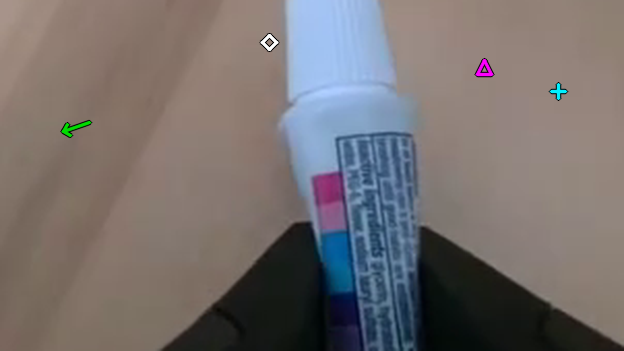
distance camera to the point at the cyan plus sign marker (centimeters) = 12.1
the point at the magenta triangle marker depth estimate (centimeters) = 12.2
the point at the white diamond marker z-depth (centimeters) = 12.1
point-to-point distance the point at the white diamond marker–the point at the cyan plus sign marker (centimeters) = 5.3
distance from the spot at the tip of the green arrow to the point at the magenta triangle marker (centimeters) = 7.6
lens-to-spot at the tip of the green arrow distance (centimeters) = 11.6
